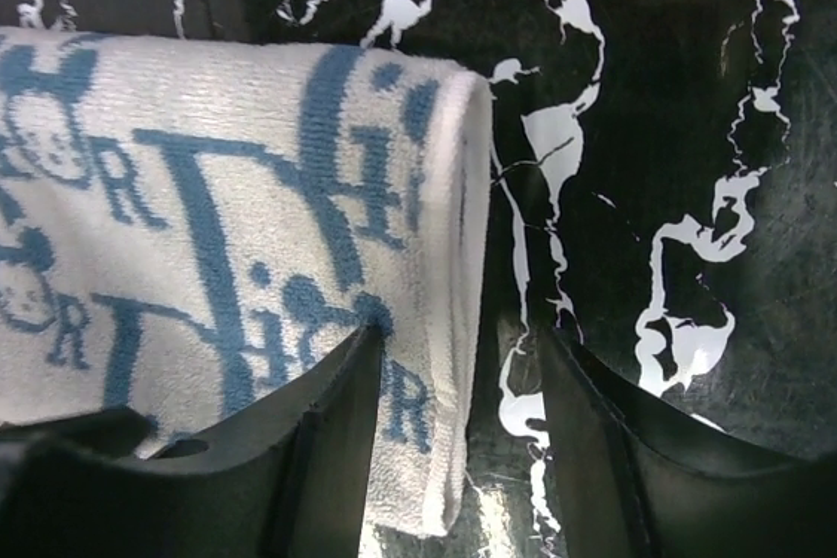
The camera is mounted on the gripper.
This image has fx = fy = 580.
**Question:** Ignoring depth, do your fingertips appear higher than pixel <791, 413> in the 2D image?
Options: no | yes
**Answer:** yes

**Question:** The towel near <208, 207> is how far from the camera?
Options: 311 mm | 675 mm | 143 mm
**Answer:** 143 mm

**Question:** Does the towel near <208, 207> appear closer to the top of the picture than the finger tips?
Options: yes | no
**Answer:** yes

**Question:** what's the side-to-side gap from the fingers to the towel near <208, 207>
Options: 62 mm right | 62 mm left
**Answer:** 62 mm left

